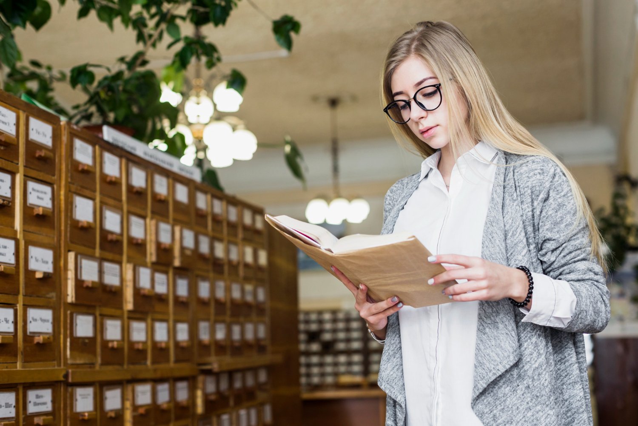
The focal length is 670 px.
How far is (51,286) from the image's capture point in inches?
78.6

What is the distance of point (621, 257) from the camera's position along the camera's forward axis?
19.1 feet

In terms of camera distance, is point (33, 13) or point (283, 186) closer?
point (33, 13)

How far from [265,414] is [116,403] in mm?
1523

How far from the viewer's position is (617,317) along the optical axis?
5.66 m

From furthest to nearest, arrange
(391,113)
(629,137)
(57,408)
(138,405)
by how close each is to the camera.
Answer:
(629,137) → (138,405) → (57,408) → (391,113)

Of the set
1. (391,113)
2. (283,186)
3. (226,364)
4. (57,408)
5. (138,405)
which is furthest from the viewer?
(283,186)

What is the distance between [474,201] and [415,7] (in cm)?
384

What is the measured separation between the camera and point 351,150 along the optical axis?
8312mm

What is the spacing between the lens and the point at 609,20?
4910mm

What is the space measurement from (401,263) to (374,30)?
4.33 meters

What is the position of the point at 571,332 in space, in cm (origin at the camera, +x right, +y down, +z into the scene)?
(48, 22, 127)

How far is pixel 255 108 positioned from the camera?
22.7 feet

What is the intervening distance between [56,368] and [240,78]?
1.75 m

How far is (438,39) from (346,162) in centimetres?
696

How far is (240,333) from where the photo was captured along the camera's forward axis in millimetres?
3480

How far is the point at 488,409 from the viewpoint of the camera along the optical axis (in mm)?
1195

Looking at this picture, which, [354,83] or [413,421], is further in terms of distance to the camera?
[354,83]

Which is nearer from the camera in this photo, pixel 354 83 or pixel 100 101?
pixel 100 101

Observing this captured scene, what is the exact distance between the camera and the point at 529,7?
4906mm

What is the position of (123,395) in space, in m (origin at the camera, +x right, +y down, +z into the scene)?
(-0.69, 0.64, 2.39)

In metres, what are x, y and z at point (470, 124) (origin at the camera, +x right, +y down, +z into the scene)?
(0.31, -0.18, 1.39)

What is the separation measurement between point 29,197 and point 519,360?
4.63 ft
